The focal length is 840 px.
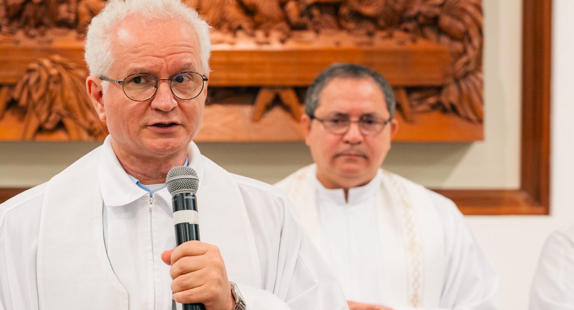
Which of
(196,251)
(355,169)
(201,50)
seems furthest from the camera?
(355,169)

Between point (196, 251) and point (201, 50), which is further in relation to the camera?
point (201, 50)

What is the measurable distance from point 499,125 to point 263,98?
4.94ft

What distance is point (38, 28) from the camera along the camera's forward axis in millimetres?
4907

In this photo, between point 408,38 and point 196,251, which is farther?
point 408,38

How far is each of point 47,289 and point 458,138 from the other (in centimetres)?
335

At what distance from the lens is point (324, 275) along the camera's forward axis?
2.39 meters

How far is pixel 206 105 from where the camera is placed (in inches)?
197

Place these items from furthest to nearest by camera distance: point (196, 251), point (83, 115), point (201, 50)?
point (83, 115) → point (201, 50) → point (196, 251)

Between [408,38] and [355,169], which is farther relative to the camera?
[408,38]

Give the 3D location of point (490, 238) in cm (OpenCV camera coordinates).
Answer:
(124, 51, 518)

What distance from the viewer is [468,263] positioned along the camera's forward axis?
3.61 metres

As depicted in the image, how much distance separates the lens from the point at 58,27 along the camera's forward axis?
4.93m

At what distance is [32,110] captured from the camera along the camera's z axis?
16.0ft

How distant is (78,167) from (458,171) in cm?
330

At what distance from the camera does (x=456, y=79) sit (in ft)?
16.6

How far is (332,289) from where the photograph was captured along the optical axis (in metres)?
2.37

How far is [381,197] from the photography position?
3.77 metres

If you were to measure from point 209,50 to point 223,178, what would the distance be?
0.38m

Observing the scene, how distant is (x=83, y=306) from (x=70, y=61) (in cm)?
296

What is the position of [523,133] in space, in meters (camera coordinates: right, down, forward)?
(1.45, -0.13, 5.24)

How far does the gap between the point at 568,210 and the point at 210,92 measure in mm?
2297

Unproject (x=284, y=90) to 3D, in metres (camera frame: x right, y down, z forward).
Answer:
(-0.01, -0.38, 4.96)
